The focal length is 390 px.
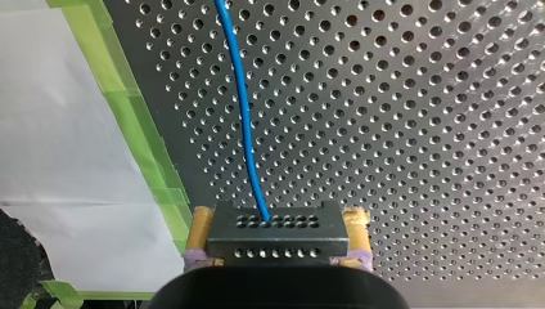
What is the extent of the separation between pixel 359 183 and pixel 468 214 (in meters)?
0.118

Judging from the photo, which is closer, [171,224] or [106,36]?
[106,36]

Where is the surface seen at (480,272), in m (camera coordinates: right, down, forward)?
(0.243, 0.126, 0.459)

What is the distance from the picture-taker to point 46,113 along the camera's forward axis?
414 millimetres

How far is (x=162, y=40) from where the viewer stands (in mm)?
330

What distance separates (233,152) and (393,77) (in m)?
0.172

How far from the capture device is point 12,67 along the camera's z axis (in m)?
0.380

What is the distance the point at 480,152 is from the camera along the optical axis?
35.9 centimetres

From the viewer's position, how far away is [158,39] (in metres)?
0.330

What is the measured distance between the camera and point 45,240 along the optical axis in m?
0.595

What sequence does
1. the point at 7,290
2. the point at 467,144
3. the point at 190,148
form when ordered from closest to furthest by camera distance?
1. the point at 467,144
2. the point at 190,148
3. the point at 7,290

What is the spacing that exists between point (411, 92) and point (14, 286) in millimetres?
615

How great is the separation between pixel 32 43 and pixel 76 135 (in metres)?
0.106

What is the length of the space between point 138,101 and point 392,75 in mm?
236

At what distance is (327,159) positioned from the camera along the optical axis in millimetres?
385

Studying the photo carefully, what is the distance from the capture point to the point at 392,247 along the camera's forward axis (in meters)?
0.455

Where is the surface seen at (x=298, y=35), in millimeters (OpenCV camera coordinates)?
(20, -104, 311)

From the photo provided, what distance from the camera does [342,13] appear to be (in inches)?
11.60

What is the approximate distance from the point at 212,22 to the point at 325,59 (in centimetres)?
9.7

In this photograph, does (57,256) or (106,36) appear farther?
(57,256)

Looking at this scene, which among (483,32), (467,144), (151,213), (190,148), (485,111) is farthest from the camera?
(151,213)

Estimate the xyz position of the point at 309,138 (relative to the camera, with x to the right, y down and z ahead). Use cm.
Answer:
(3.4, -2.6, 37.2)

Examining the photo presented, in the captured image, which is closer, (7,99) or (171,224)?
(7,99)
